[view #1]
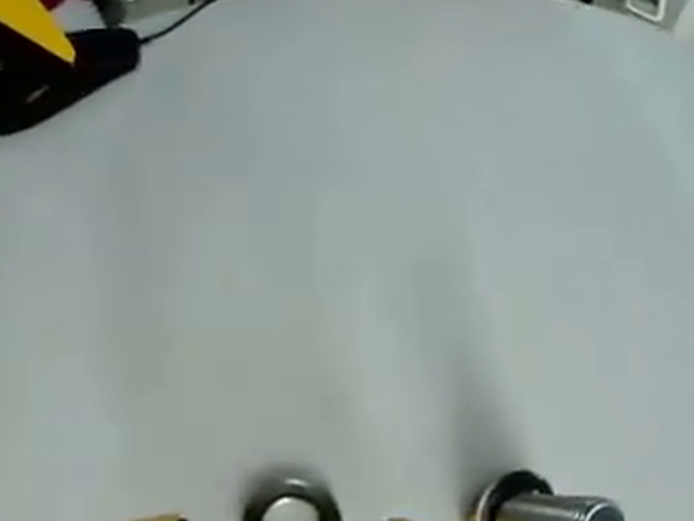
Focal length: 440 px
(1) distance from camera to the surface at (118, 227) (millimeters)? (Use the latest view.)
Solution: 178
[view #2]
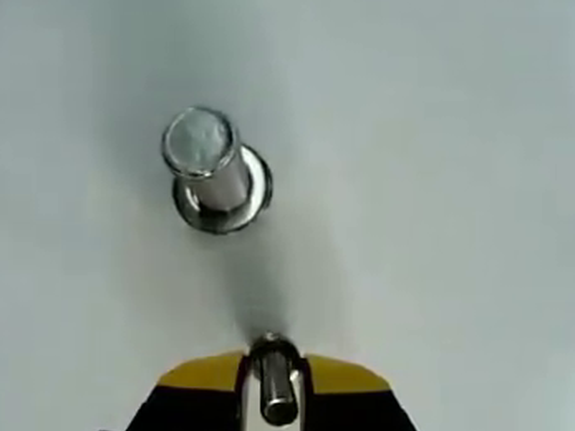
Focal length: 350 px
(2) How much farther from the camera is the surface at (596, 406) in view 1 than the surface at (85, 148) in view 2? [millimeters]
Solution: 23
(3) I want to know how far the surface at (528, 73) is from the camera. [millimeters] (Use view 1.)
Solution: 263
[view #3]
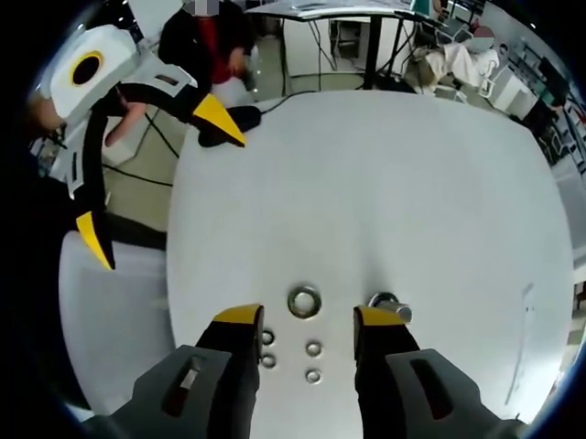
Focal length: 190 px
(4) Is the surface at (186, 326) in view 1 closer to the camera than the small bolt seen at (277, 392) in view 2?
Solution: no
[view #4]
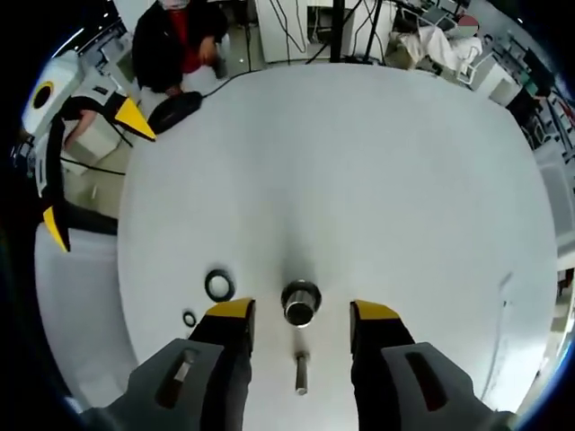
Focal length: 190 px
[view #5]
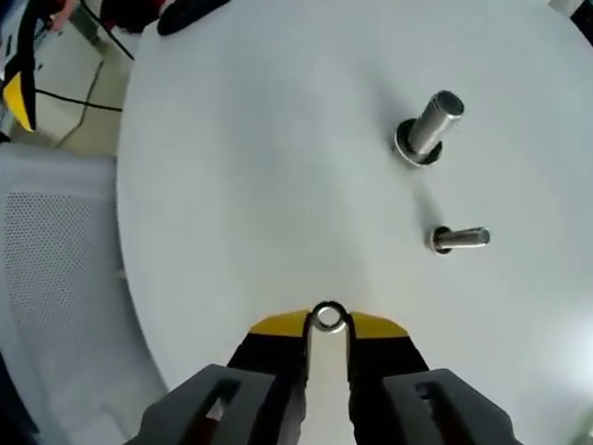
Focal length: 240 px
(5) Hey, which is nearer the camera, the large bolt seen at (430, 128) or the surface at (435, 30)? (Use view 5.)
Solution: large bolt seen at (430, 128)
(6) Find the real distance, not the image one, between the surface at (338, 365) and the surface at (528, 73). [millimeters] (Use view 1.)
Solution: 236
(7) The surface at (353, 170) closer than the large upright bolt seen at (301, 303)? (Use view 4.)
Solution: no
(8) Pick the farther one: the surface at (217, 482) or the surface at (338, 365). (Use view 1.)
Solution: surface at (338, 365)
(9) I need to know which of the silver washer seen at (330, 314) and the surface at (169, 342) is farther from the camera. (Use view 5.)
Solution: surface at (169, 342)
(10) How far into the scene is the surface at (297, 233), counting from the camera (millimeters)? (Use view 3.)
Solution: 216
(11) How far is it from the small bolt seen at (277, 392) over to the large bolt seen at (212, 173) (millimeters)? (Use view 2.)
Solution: 62
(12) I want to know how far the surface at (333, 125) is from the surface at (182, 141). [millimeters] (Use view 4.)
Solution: 209
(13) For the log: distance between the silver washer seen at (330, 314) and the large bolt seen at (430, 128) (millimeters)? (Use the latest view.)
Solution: 116
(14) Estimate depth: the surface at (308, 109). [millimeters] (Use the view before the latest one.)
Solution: 223
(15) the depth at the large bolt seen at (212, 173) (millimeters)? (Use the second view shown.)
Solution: 77
